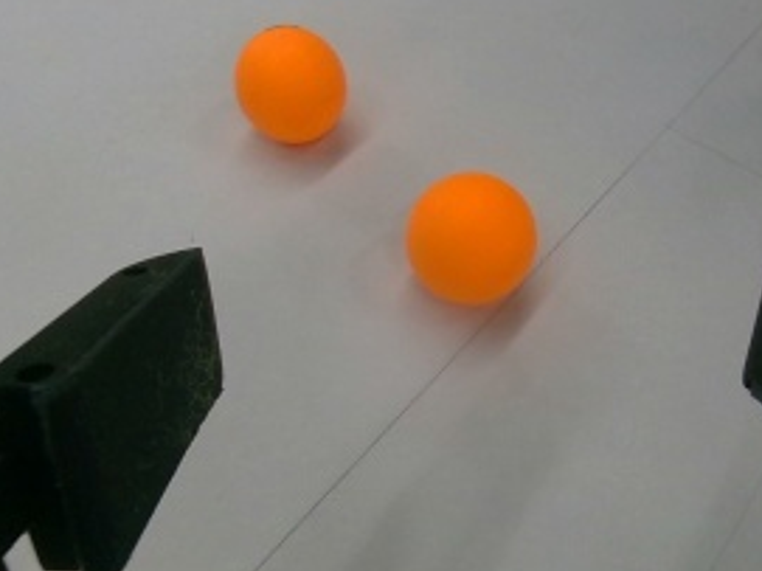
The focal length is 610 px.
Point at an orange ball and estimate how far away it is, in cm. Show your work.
Position in the image: (288, 74)
Endpoints: (237, 84), (344, 84)
Apparent span = 344 - 237 = 107 px
Actual span ≈ 3.7 cm
Depth = focal length · actual span / apparent span = 610 · 3.7 / 107 = 21.1 cm
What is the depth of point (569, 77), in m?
0.26
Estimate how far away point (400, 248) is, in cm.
21.2
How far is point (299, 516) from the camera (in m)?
0.17
